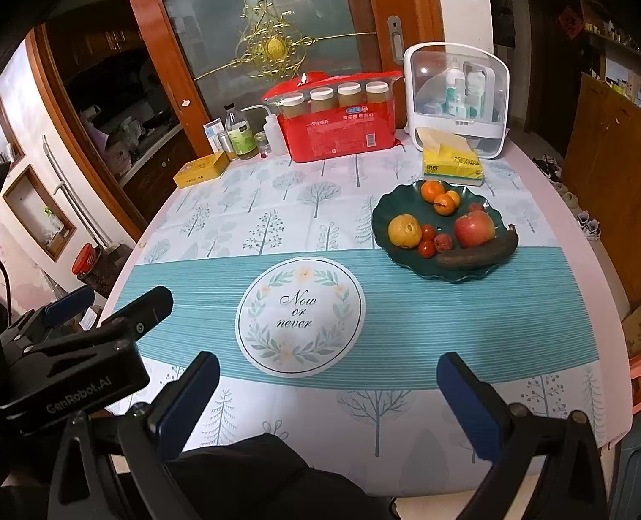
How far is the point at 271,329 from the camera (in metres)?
0.371

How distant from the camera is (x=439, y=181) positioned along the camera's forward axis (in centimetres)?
46.8

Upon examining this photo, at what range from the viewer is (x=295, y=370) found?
12.70 inches

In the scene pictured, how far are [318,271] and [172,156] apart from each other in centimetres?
178.5

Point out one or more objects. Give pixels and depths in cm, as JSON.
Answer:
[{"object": "banana", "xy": [477, 254], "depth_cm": 32.5}]

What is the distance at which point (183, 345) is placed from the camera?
38.4cm

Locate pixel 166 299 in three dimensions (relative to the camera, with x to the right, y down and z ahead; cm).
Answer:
(-9.1, 2.2, 13.2)

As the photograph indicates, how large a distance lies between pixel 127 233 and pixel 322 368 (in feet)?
4.909

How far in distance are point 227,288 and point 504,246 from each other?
0.463 metres

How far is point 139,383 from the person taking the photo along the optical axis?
78 mm

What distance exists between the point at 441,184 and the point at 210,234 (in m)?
0.506

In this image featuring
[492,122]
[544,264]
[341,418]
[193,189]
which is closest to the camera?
[341,418]

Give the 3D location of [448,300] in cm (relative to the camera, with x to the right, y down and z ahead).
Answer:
(18.5, 5.6, 33.7)

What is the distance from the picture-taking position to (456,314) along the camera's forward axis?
1.051 ft

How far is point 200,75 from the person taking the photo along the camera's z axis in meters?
0.636

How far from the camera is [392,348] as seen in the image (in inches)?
12.37

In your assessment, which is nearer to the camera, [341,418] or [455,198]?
[341,418]

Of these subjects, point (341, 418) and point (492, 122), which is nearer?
point (341, 418)
